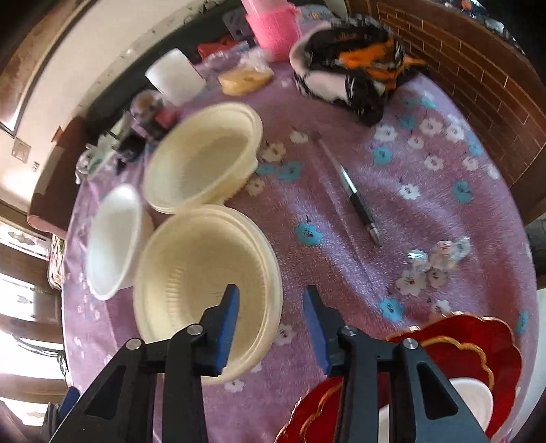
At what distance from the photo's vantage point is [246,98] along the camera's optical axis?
0.873 ft

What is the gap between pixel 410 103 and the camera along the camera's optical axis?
164mm

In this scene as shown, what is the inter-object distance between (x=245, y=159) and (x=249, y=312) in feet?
0.43

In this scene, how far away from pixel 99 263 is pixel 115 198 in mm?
100

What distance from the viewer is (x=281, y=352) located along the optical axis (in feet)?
0.51

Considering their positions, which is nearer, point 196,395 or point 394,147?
point 196,395

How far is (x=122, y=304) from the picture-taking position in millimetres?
237

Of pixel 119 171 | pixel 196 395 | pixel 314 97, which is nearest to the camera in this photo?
pixel 196 395

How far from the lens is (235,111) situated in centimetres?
20.0

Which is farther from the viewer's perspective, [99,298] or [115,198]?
[115,198]

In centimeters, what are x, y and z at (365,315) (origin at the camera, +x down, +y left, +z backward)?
(6.2, -7.3, -14.0)

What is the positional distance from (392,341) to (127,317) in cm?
30.4

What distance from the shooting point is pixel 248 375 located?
0.16m

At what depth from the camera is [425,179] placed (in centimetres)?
15.1

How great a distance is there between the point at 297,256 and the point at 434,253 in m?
0.12

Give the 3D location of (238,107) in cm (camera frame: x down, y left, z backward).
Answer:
(-14.1, 3.5, -19.8)

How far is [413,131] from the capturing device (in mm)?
165

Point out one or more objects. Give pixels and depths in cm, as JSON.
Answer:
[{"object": "pen", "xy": [358, 201], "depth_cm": 16.6}]
